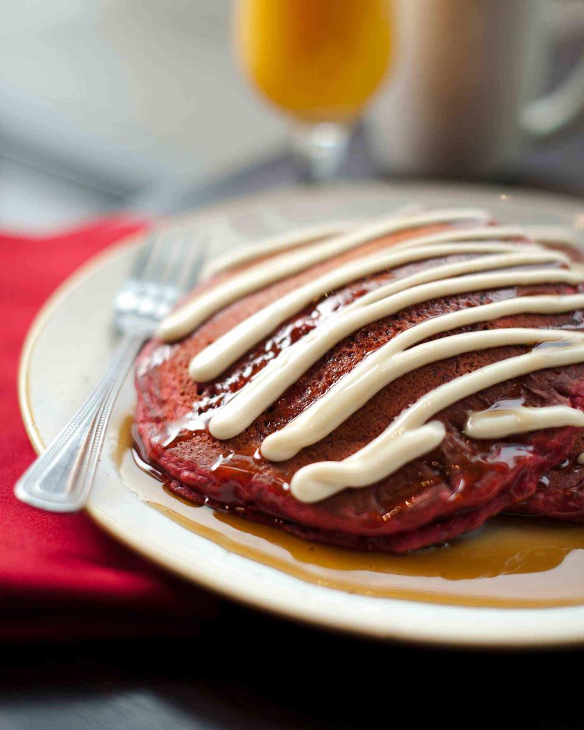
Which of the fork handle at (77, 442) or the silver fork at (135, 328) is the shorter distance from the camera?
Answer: fork handle
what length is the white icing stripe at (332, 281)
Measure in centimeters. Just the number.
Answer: 13.3
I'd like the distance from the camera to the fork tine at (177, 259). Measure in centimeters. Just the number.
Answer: 49.4
